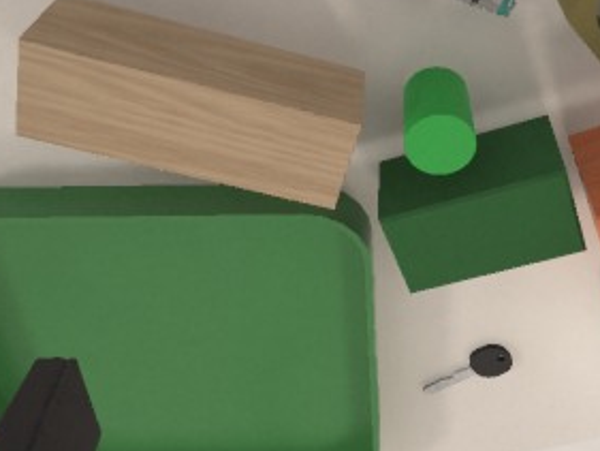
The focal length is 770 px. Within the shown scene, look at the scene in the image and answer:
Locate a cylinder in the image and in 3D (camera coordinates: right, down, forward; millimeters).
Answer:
(438, 120), at (49, -36, 263)

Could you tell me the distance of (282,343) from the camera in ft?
1.274

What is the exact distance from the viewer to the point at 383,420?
1.390 ft

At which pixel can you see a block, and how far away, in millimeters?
(188,101), 264 millimeters

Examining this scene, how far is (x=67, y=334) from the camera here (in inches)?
15.65

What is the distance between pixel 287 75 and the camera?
0.277 metres

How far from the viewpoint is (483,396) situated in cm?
40.5

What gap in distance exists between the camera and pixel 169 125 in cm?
27.0
